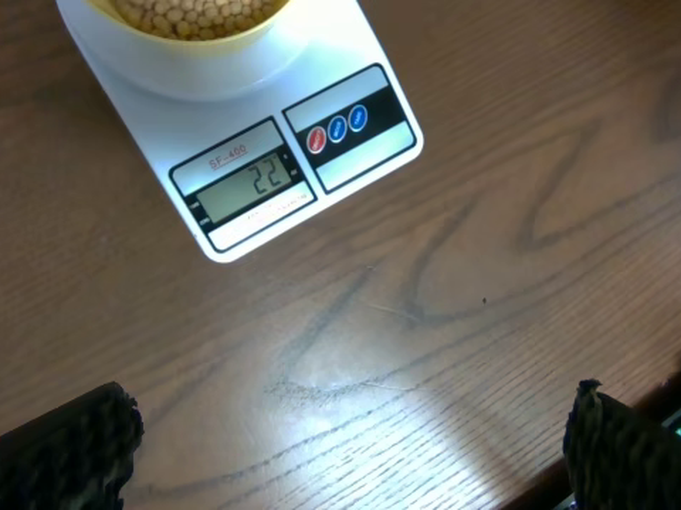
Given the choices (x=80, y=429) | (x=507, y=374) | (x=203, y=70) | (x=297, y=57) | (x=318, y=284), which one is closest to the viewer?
(x=80, y=429)

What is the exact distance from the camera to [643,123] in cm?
33.2

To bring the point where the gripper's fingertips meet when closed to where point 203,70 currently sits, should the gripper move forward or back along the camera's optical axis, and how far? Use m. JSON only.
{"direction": "forward", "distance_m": 0.140}

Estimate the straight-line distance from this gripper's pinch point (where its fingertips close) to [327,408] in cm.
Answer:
21.5

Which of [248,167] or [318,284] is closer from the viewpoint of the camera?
[248,167]

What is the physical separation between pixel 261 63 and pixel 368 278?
14.4 cm

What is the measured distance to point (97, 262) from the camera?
0.276 metres

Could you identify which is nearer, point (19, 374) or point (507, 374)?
point (19, 374)

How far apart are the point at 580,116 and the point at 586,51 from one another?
47 mm

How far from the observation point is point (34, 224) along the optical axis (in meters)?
0.270

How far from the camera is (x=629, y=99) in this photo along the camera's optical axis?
33.0 cm

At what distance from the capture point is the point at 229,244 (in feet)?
0.891

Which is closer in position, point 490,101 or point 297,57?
point 297,57

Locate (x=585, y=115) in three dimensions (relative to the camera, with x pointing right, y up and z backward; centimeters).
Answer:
(17.7, 10.1, -32.4)

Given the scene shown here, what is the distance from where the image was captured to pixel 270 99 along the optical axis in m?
0.267

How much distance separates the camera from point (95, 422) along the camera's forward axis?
0.086 metres

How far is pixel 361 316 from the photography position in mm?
302

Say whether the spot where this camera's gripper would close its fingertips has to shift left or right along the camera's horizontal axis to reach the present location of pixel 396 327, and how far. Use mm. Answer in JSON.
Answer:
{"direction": "right", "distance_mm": 35}

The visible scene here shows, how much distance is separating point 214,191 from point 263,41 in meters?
0.086

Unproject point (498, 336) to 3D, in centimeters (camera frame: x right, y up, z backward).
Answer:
(11.0, -5.7, -31.7)

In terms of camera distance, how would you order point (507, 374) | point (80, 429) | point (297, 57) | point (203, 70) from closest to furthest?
point (80, 429) → point (203, 70) → point (297, 57) → point (507, 374)

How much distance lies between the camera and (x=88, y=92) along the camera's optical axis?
27.3 centimetres

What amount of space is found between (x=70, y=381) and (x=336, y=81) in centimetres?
23.7

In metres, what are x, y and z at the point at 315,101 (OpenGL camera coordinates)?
(-0.014, 0.091, -0.272)

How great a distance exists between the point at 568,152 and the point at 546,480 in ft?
0.779

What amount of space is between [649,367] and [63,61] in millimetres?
445

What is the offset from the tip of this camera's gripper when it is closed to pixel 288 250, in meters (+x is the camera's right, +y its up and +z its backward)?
(-0.035, 0.037, -0.198)
